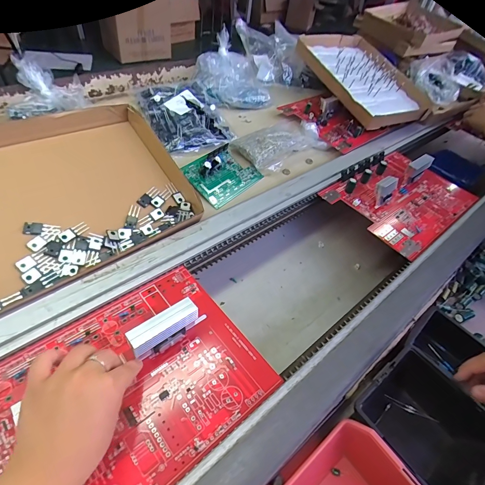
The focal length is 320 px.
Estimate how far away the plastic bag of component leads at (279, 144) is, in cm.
64.9
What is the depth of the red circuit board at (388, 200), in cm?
60.1
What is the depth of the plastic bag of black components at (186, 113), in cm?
64.0
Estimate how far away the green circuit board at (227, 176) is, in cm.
56.4
